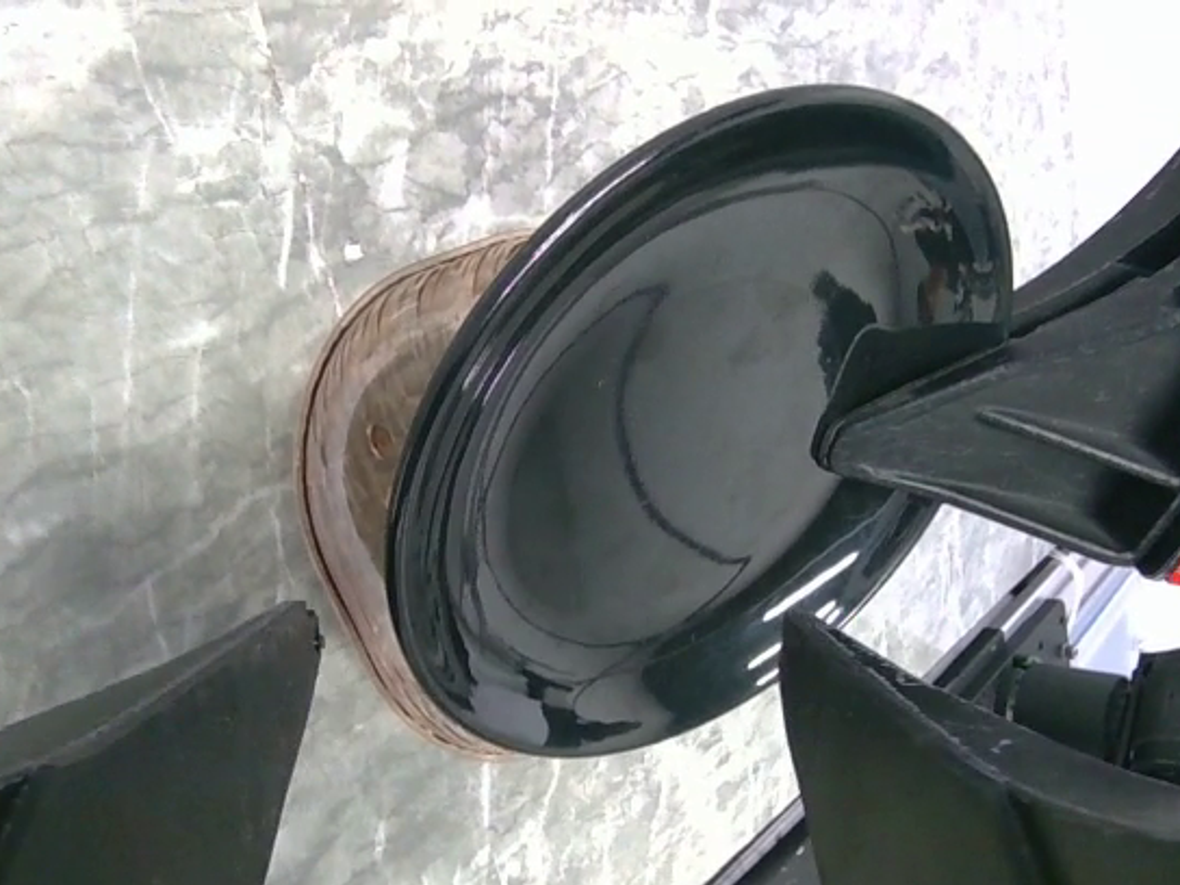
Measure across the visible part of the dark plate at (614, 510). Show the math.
Actual size ~ 14.1 cm
Opposite edges: (447, 712), (949, 126)
Size in the image = sqrt((949 - 447)**2 + (712 - 126)**2) = 772 px
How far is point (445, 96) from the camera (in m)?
0.245
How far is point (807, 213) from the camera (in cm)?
15.1
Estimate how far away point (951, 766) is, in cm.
8.0
